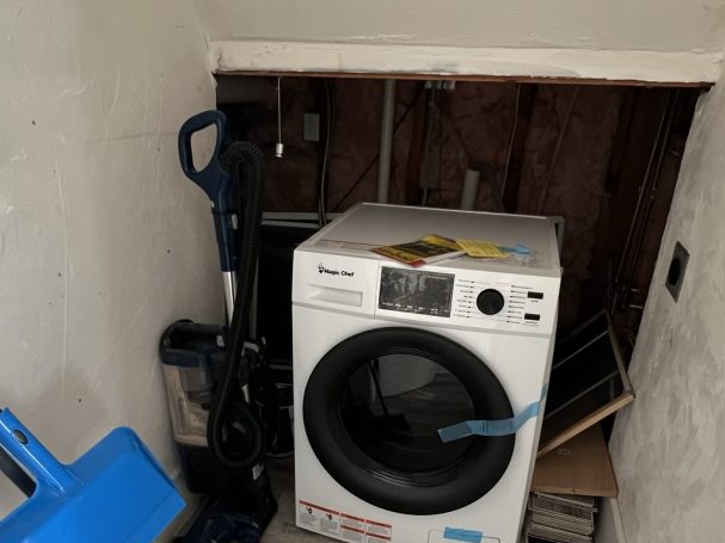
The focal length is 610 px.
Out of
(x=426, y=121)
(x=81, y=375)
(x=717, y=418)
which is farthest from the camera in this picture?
(x=426, y=121)

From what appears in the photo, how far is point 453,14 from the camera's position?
139 centimetres

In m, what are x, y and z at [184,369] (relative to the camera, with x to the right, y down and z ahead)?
(-0.44, 0.24, 1.46)

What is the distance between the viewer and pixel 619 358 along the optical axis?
167 cm

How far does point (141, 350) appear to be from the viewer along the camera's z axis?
1.39 meters

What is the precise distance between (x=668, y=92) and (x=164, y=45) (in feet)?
4.64

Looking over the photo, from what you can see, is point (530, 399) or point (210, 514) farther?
point (210, 514)

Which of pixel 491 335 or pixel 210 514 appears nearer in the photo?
pixel 491 335

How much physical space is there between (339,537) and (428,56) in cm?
124

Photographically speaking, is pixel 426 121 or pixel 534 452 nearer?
pixel 534 452

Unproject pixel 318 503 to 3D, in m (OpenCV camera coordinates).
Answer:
(-0.12, 0.61, 1.55)

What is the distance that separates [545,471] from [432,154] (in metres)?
1.13

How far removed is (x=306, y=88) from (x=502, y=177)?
740 millimetres

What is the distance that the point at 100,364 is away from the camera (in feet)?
4.11

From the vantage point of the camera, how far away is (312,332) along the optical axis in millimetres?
1403

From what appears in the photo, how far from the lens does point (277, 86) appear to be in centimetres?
200

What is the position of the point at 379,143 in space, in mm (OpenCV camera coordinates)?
(53, -439, 2164)

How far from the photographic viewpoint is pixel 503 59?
1.47 m

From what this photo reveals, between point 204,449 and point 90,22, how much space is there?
101cm

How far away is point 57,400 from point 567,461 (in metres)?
1.28

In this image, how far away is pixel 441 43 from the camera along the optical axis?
1.48 meters

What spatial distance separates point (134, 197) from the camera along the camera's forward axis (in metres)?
1.33

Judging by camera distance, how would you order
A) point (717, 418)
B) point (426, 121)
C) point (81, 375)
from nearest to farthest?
1. point (717, 418)
2. point (81, 375)
3. point (426, 121)
